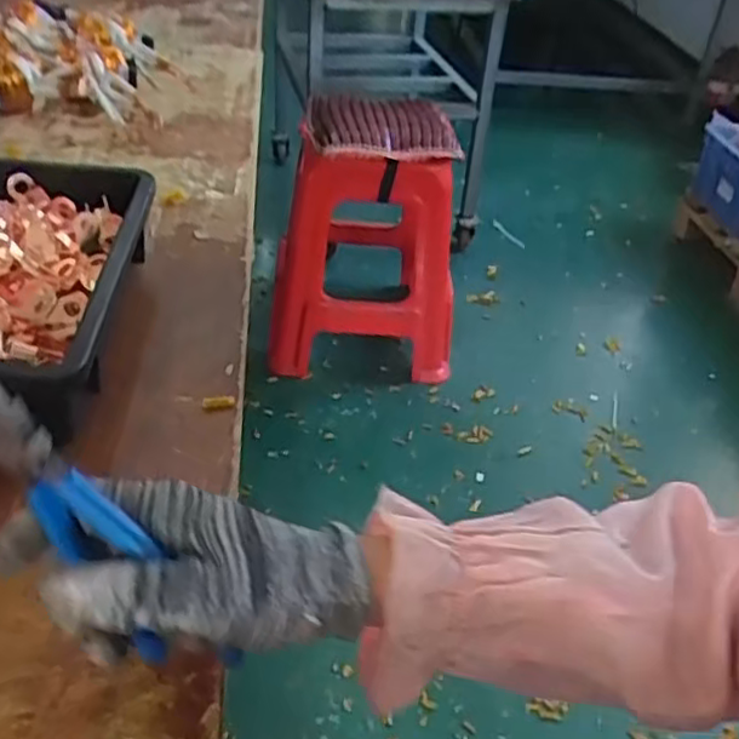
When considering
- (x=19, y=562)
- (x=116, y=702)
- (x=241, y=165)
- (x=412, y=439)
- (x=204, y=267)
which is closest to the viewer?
(x=19, y=562)

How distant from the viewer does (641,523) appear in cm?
35.2

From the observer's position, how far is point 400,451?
1.569 metres

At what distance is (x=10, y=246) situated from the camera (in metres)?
0.508

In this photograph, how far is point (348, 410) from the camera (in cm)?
166.3

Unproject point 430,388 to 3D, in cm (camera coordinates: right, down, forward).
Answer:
(13.7, 4.2, 175.0)

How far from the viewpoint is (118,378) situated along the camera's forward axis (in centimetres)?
49.1

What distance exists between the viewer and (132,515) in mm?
291

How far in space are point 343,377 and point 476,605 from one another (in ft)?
4.622

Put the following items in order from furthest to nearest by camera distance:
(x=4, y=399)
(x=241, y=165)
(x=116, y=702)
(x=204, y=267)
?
(x=241, y=165) → (x=204, y=267) → (x=116, y=702) → (x=4, y=399)

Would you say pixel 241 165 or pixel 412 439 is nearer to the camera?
pixel 241 165

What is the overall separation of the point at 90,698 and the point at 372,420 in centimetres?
131.8

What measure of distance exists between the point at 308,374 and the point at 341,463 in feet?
0.887

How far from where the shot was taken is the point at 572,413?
5.717 feet

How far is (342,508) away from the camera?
58.17 inches

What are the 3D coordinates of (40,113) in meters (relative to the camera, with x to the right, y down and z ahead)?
(-0.335, -0.261, 0.796)

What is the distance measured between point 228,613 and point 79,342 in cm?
21.3

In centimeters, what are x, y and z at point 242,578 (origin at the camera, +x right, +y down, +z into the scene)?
(-4.5, 7.4, 27.8)

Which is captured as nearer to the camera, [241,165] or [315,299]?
[241,165]

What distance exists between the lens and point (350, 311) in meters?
1.642

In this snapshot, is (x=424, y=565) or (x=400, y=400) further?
(x=400, y=400)

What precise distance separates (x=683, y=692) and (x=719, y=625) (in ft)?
0.103

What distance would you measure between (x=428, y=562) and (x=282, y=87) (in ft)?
7.694
